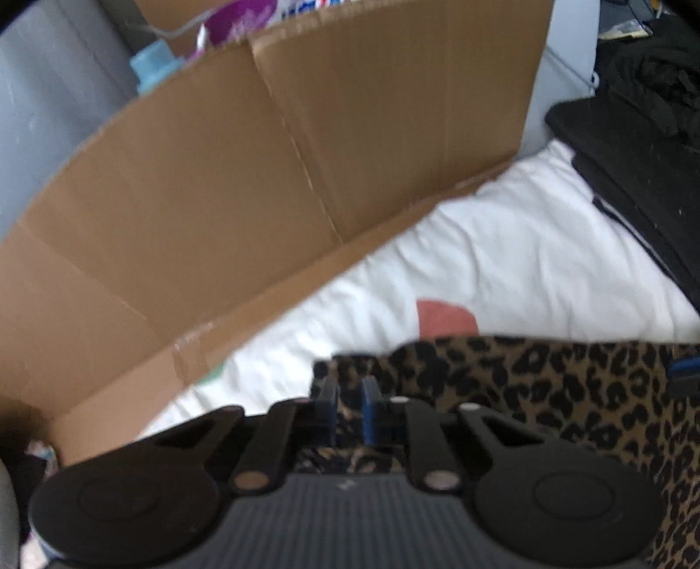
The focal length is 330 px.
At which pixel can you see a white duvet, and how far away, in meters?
[502, 262], 0.228 meters

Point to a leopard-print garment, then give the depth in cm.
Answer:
[546, 394], 17.7 cm

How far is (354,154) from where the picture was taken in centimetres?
22.5

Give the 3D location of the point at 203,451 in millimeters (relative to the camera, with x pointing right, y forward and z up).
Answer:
(-34, 66, -35)

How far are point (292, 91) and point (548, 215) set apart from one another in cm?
22.4

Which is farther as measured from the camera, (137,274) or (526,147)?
(526,147)

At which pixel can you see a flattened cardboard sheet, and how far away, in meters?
(218,197), 0.209 meters

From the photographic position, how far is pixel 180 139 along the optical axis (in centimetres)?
16.3

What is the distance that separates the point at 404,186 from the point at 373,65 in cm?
12.7

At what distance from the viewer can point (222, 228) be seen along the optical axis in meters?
0.232

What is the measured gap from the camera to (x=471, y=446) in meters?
0.072

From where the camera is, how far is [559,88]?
245 mm

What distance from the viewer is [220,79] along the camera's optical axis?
144mm

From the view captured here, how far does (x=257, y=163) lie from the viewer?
0.659 ft

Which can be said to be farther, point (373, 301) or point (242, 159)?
point (373, 301)

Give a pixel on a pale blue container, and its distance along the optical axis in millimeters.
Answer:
(153, 74), 180 millimeters

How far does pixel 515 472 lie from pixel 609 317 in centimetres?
20.8

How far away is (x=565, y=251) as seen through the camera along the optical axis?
21.2 cm

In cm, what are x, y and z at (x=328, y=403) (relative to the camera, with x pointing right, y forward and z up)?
(-0.6, 10.0, -3.2)

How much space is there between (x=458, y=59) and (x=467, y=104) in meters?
0.048

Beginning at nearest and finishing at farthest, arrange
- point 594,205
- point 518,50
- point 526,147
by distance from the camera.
point 518,50 → point 594,205 → point 526,147
